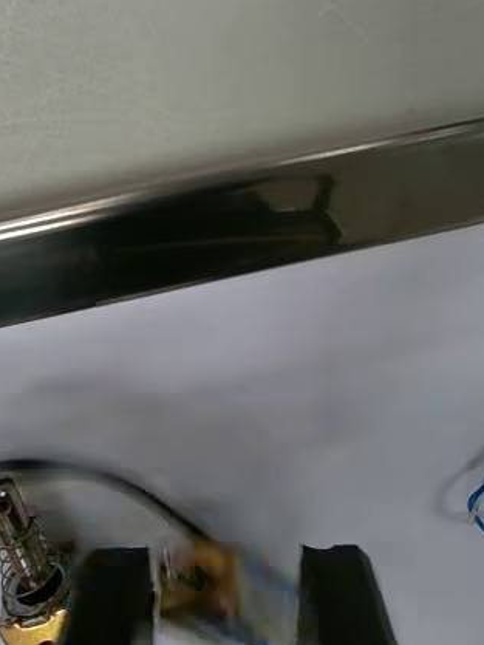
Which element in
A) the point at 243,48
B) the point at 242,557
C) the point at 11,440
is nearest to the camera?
the point at 243,48

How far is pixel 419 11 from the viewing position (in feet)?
0.29

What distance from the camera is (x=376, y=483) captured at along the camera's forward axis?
0.414ft

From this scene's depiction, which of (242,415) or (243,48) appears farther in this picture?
(242,415)

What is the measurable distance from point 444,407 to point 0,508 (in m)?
0.08

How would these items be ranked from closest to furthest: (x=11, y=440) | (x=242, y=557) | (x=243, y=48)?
(x=243, y=48), (x=11, y=440), (x=242, y=557)

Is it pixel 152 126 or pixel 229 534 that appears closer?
pixel 152 126

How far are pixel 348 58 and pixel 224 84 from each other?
1.9 centimetres

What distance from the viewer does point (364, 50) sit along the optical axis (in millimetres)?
89

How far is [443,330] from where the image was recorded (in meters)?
0.11

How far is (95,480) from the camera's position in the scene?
0.12 m

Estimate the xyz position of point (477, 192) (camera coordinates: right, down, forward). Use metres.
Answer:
(0.039, -0.022, 0.100)

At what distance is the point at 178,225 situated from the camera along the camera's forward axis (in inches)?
3.72

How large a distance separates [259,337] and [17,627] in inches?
2.59

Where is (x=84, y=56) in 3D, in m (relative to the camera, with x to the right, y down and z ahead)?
(-0.022, -0.038, 0.083)

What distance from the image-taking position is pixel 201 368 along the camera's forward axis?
108mm

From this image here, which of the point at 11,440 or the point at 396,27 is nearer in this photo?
the point at 396,27

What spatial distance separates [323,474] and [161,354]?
0.140 ft

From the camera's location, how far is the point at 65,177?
9.0 cm

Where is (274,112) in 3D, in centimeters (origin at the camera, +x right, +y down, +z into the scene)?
(0.5, -3.2, 9.1)

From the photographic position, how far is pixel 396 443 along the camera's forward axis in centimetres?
12.2

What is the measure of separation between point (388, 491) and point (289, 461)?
0.02m

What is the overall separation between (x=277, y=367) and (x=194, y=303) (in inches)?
0.78
